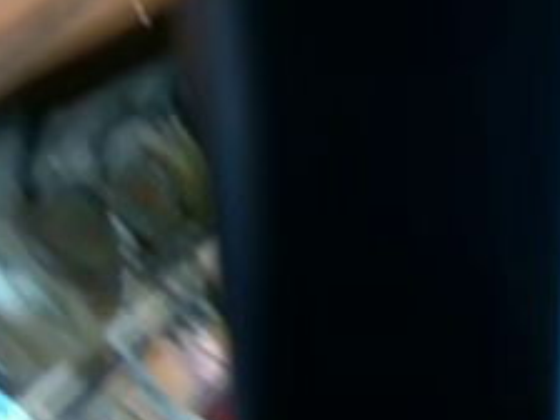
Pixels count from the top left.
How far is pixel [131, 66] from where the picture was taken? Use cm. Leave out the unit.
35.7
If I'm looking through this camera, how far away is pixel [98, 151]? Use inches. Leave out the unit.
15.0
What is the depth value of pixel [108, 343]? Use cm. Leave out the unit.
185.5
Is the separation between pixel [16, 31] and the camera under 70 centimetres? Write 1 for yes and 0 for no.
1
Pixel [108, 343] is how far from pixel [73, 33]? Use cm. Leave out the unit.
158.2
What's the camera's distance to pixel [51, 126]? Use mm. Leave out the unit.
346
